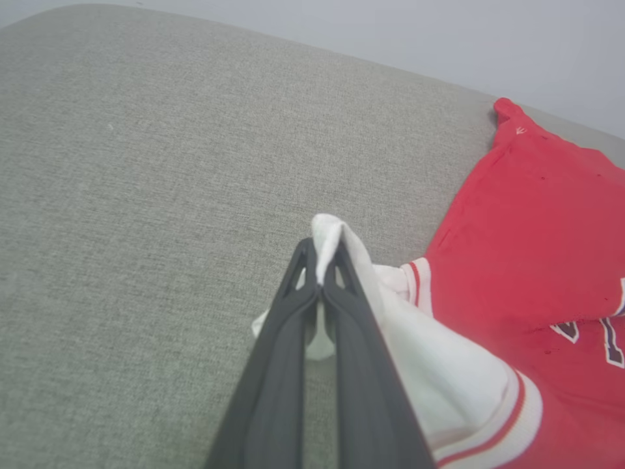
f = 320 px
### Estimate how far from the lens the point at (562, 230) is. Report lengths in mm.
228 mm.

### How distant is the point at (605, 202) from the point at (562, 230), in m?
0.081 m.

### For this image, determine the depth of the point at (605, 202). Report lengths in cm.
26.0 cm.

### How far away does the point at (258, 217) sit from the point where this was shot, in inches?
7.4 in.

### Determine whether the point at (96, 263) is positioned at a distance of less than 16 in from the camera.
Yep.

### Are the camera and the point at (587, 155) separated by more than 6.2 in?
Yep.

